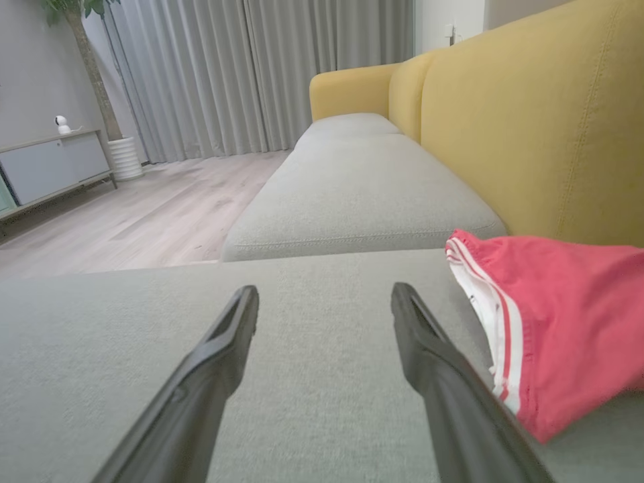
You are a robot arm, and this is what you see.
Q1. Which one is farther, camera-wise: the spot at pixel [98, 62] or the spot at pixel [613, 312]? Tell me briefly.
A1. The spot at pixel [98, 62] lies farther out.

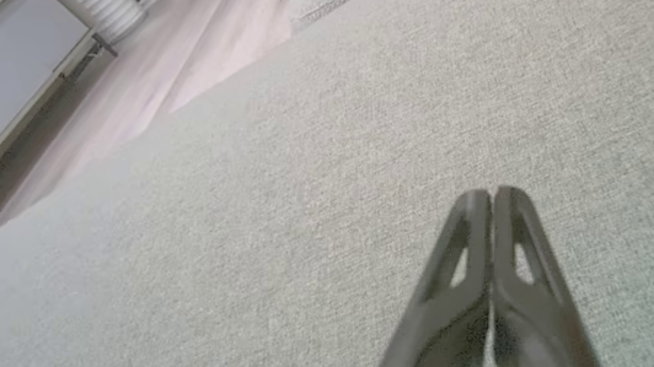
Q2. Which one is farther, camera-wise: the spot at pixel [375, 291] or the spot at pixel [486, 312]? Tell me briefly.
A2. The spot at pixel [375, 291] lies farther out.

